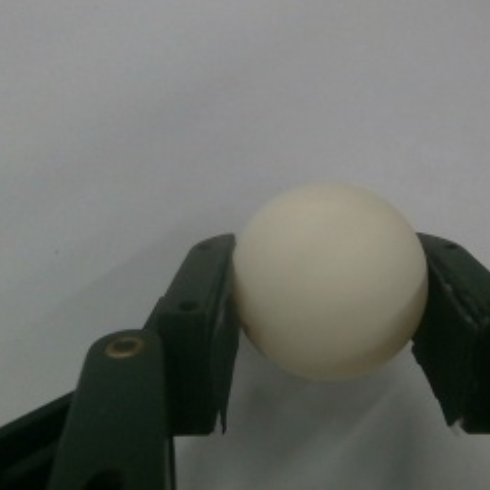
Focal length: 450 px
Any idea how wide the white table tennis ball is?
[1] 1.4 inches
[2] 0.9 inches
Answer: [1] 1.4 inches
What's the range from the camera to the white table tennis ball?
[1] 1.9 inches
[2] 2.8 inches
Answer: [2] 2.8 inches
